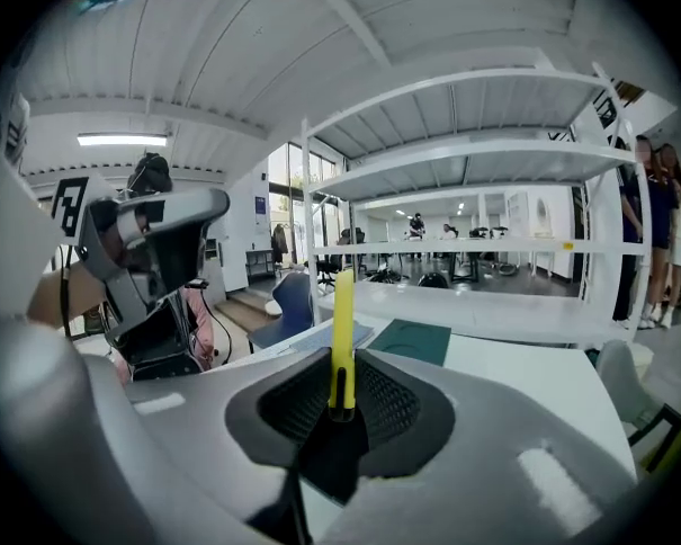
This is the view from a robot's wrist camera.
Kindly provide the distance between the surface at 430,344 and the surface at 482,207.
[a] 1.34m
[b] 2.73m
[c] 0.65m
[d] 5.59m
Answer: [d] 5.59m
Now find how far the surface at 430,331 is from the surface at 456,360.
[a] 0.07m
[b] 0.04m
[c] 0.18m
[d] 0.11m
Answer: [d] 0.11m
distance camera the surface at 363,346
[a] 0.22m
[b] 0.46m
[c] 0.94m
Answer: [b] 0.46m
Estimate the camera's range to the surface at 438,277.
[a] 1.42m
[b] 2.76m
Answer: [a] 1.42m
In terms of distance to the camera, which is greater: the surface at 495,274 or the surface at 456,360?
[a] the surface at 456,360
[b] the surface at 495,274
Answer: [b] the surface at 495,274
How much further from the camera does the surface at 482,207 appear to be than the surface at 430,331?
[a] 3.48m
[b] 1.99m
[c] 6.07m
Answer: [a] 3.48m
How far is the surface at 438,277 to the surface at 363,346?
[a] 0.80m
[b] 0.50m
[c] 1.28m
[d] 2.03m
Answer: [c] 1.28m
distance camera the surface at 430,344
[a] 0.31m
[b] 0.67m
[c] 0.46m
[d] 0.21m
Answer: [a] 0.31m
